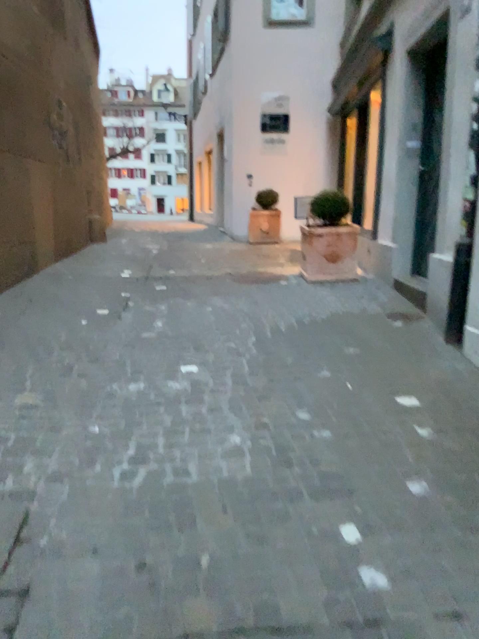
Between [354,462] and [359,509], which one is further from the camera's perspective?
[354,462]

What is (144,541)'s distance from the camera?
172 cm

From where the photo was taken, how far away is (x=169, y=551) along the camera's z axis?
1676 mm

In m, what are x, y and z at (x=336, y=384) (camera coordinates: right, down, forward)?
(0.54, 0.40, 2.91)

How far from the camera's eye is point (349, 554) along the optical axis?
165 cm

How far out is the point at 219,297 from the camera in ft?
15.1

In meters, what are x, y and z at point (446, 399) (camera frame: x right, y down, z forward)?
(1.09, 0.45, 2.75)

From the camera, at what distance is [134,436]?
240 cm

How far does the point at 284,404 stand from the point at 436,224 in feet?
6.70

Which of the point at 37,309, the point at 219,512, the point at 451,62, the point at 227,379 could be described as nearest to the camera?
the point at 219,512

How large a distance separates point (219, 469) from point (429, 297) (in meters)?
2.39

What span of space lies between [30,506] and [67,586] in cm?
46

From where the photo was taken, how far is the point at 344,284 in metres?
4.91

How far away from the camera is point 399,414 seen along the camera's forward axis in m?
2.58

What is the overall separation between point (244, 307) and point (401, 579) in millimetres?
2913

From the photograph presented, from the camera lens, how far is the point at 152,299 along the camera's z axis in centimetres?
459

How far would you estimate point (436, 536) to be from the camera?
1737mm

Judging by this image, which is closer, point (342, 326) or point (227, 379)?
point (227, 379)

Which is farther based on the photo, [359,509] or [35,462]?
[35,462]

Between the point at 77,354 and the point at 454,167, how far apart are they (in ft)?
9.12

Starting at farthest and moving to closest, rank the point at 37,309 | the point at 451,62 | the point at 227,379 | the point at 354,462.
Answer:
the point at 37,309
the point at 451,62
the point at 227,379
the point at 354,462

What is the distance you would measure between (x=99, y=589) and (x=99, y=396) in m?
1.37

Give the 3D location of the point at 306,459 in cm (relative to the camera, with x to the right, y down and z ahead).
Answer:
(28, 61, 219)
